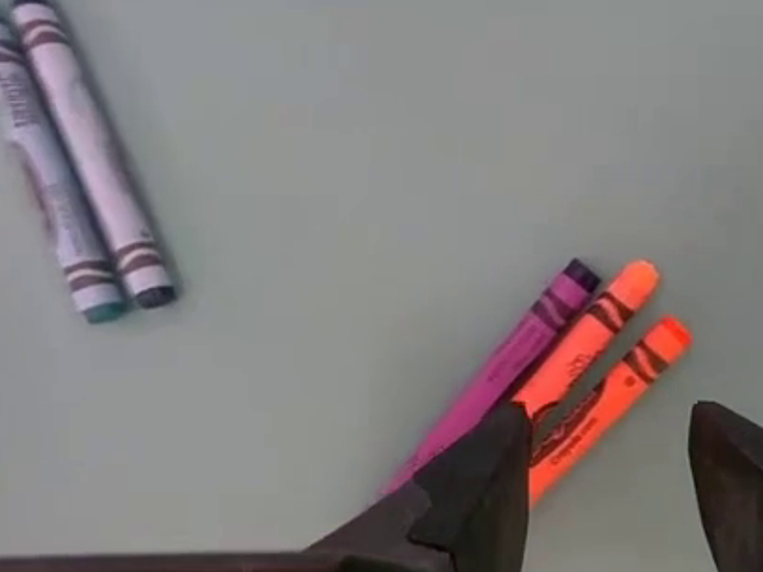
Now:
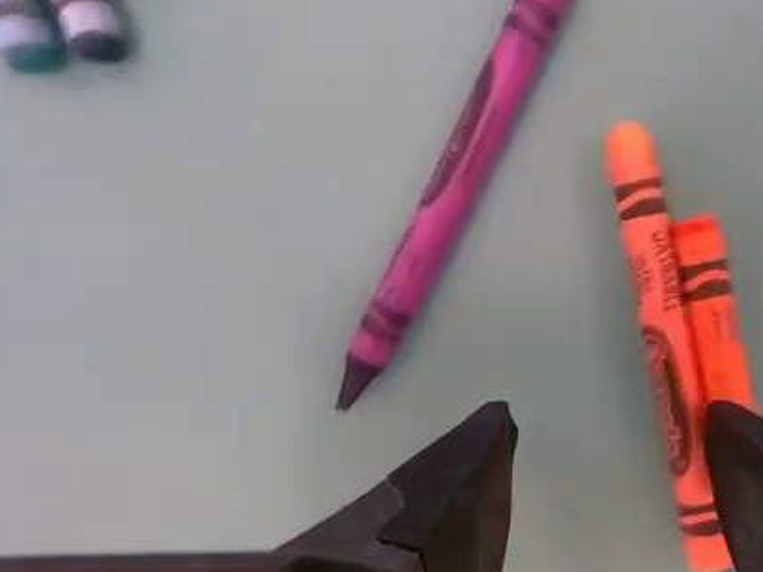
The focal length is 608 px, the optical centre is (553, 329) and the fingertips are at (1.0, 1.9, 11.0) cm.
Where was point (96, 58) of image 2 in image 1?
[155, 305]
